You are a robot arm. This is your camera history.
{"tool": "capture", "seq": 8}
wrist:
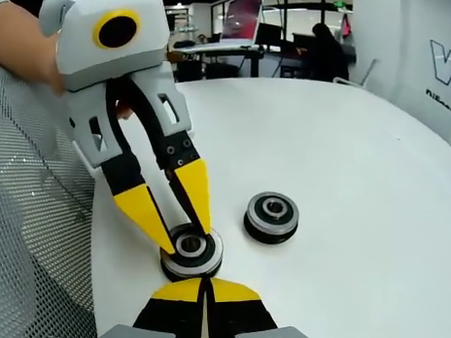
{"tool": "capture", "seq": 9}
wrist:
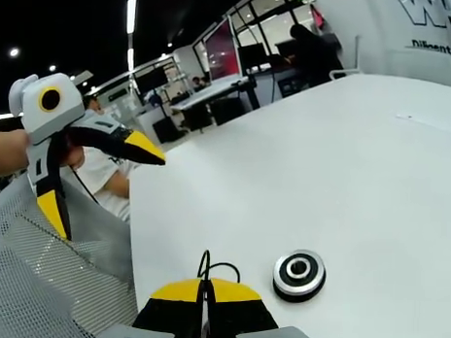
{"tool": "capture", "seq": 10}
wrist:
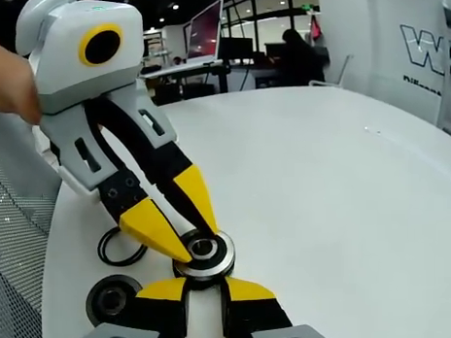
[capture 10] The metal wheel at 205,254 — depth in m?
0.121 m

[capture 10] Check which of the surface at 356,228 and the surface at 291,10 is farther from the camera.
the surface at 291,10

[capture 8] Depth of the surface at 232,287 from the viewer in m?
0.089 m

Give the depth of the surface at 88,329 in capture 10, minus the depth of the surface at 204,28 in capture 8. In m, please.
-3.895 m

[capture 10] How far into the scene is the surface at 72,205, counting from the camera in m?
0.190 m

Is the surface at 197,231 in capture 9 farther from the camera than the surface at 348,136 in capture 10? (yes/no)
no

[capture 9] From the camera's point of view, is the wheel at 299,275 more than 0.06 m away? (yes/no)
yes

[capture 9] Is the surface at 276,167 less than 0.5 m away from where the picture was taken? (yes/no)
yes

